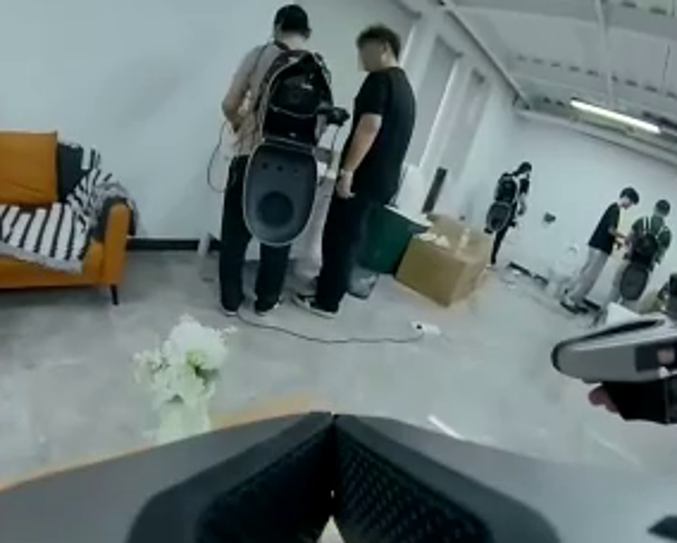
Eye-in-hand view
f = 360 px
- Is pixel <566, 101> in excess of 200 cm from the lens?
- yes
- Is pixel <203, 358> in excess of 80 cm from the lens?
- no
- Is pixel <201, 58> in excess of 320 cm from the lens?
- no
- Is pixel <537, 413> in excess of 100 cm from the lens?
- yes
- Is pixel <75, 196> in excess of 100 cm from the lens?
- yes
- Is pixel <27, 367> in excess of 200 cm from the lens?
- no
